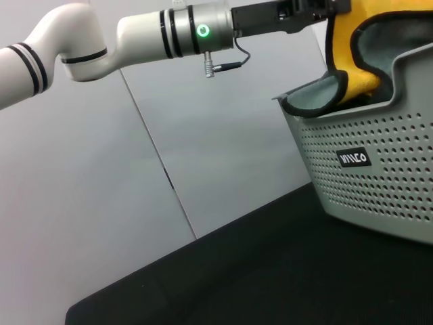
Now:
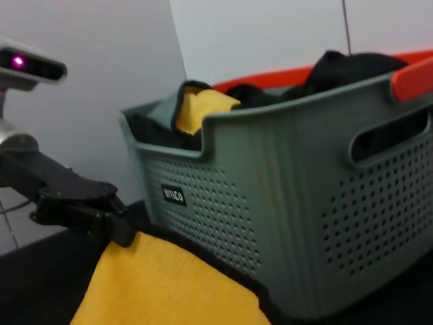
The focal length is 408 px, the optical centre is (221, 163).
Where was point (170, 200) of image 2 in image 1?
[349, 164]
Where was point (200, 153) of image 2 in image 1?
[390, 100]
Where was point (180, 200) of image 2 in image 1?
[362, 161]
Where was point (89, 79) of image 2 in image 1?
[239, 81]
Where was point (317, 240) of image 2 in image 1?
out of view
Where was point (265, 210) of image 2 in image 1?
out of view
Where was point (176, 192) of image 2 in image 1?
[357, 154]
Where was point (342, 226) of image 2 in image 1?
out of view
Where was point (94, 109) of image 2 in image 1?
[247, 107]
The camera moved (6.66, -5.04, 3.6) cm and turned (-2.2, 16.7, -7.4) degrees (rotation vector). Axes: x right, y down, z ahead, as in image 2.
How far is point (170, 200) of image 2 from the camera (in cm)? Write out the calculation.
Match in image 1: (349, 164)
Lens distortion: small
Without the rotation = (349, 164) rotated by (2.2, -16.7, 7.4) degrees = (226, 157)
Parallax in x = 226 - 170 = 56 px
Pixels from centre = 226 - 221 = 5 px
Depth = (focal length * move right - pixels from centre * move ahead) / parallax = (408 * 6.66 - 5 * 3.6) / 56 = (2717.28 - 18) / 56 = 2699.28 / 56 = 48.2 cm
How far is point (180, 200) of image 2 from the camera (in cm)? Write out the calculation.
Match in image 1: (362, 161)
Lens distortion: small
Without the rotation = (362, 161) rotated by (2.2, -16.7, 7.4) degrees = (238, 156)
Parallax in x = 238 - 180 = 58 px
Pixels from centre = 238 - 221 = 17 px
Depth = (focal length * move right - pixels from centre * move ahead) / parallax = (408 * 6.66 - 17 * 3.6) / 58 = (2717.28 - 61.2) / 58 = 2656.08 / 58 = 45.8 cm
